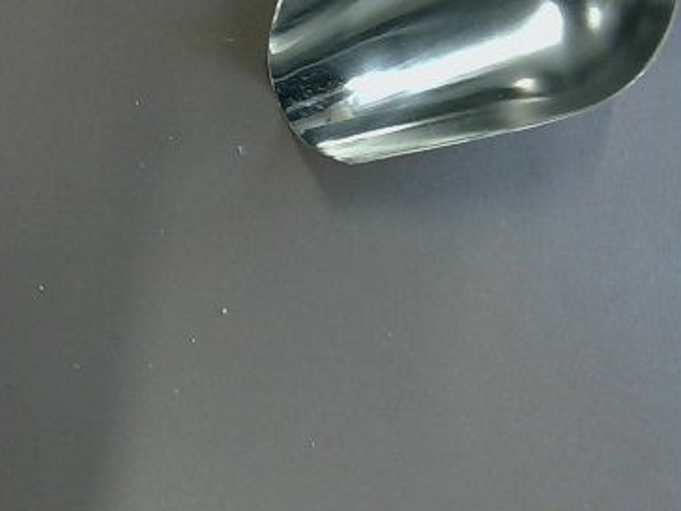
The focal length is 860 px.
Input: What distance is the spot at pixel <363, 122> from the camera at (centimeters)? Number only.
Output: 32.3
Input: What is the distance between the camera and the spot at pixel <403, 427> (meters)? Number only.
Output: 0.340
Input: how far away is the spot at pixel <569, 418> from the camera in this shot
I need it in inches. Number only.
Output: 13.7
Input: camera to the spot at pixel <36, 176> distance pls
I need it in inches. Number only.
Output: 12.6
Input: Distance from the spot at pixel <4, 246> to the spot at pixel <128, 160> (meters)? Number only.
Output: 0.057
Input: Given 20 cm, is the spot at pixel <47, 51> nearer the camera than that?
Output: Nope.
